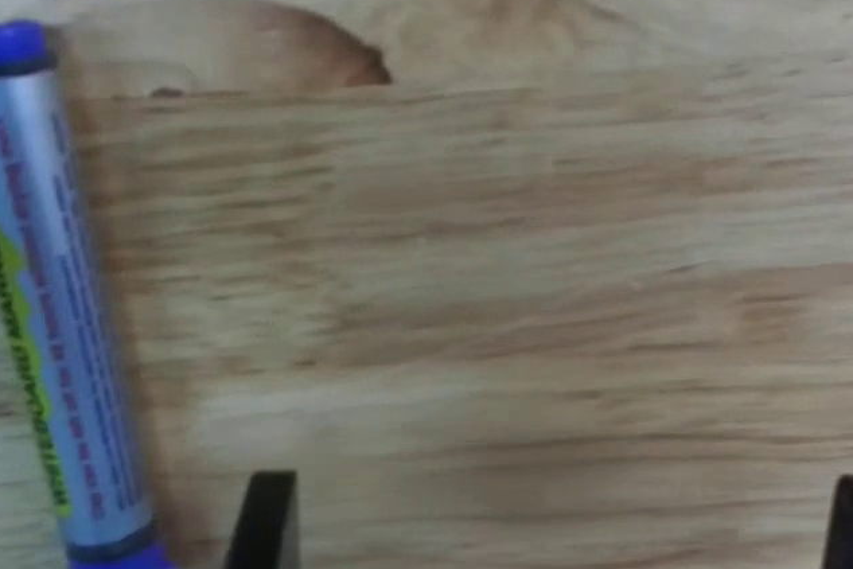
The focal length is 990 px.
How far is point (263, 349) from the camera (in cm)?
18.7
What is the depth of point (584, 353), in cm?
19.1
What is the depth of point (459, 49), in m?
0.166
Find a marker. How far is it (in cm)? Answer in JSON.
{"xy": [47, 320], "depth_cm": 16.3}
